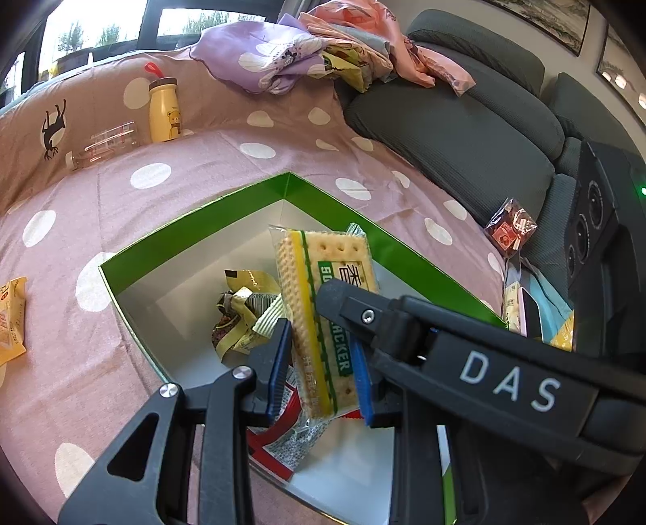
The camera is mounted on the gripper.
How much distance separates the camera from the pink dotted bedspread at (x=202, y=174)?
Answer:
30.3 centimeters
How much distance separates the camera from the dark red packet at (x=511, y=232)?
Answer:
43.9 centimeters
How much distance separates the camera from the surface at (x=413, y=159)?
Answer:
58.7 centimeters
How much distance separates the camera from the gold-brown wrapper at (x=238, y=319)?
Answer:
15.0 centimeters
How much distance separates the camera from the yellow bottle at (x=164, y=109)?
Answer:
32.0 centimeters
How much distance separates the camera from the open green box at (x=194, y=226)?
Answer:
16.9 centimeters
